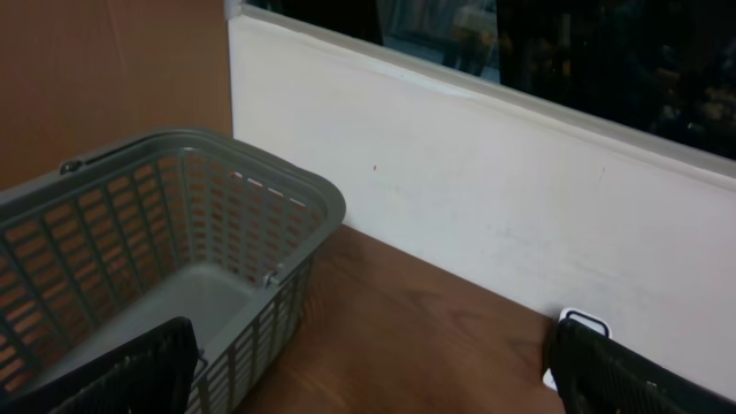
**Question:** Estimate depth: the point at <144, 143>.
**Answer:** 47.4 centimetres.

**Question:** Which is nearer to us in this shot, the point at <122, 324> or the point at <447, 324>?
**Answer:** Pretty sure it's the point at <122, 324>.

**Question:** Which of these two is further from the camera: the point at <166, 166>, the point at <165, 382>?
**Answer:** the point at <166, 166>

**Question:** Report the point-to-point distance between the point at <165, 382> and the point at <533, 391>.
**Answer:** approx 65.8 centimetres

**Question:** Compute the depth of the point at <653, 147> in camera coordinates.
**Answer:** The depth is 53.1 centimetres.

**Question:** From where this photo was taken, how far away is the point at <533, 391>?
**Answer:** The depth is 60.3 centimetres.

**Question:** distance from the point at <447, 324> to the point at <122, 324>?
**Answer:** It's about 52.2 centimetres.

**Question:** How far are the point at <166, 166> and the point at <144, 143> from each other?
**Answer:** The distance is about 5.0 centimetres.

